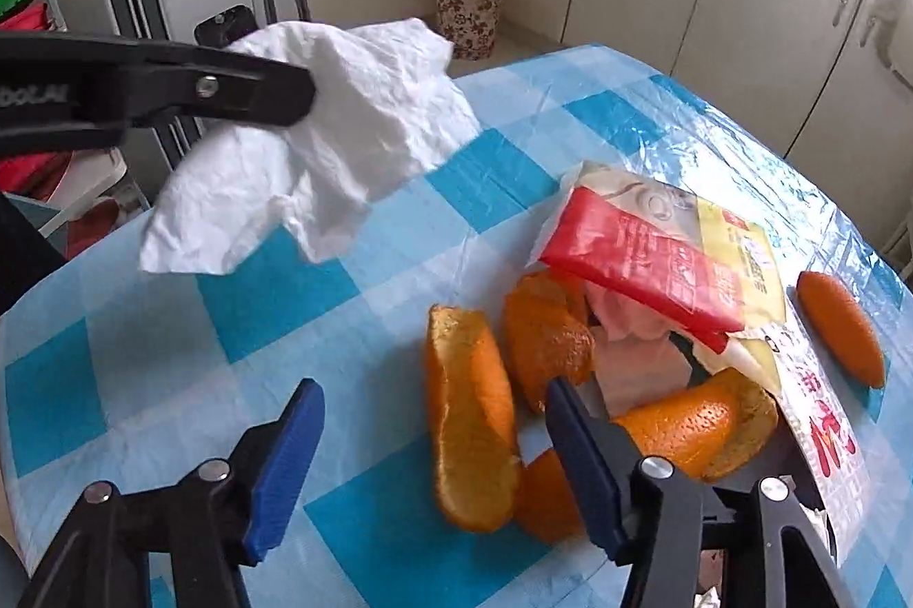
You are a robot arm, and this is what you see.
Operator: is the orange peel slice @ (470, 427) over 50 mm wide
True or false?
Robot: false
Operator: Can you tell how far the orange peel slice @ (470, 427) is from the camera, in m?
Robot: 0.114 m
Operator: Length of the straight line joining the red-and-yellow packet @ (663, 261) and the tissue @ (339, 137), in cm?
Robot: 11.7 cm
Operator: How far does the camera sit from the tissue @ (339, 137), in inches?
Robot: 4.7 in
